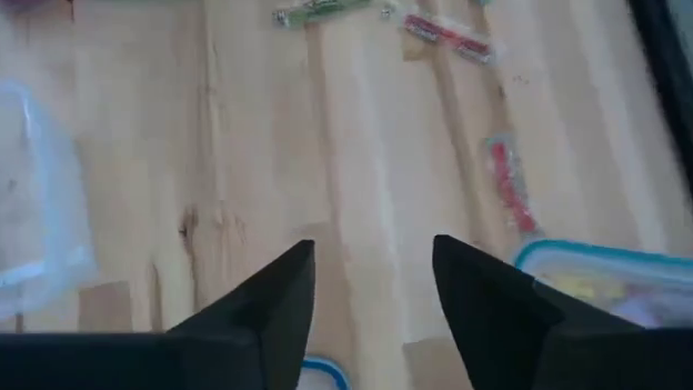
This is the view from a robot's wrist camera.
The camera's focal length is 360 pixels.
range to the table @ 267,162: 32 cm
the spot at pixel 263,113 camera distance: 33 cm
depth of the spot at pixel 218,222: 31 cm
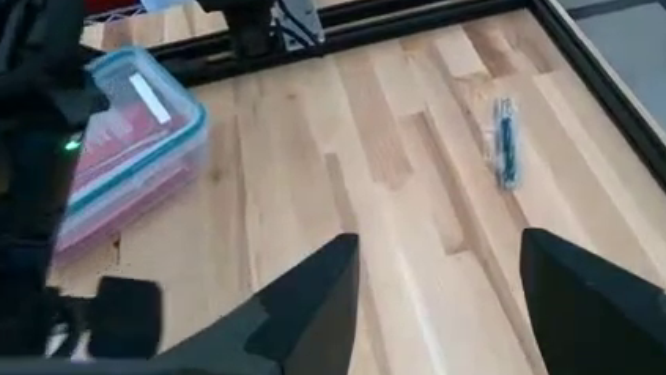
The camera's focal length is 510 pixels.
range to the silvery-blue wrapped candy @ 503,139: 53 cm
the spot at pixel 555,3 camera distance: 64 cm
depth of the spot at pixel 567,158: 51 cm
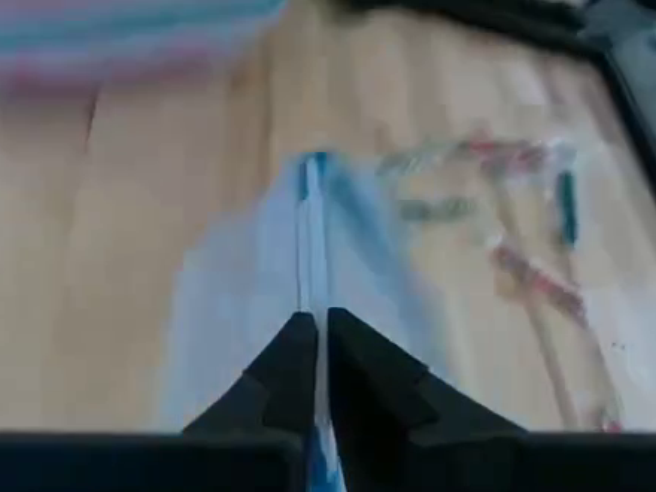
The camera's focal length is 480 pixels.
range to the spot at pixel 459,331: 36 cm
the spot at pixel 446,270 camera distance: 38 cm
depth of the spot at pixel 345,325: 9 cm
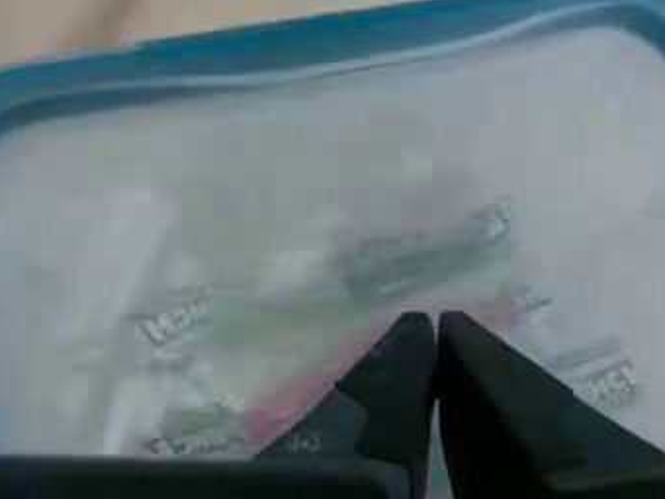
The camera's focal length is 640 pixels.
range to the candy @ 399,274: 18 cm
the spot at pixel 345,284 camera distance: 17 cm
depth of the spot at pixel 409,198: 18 cm
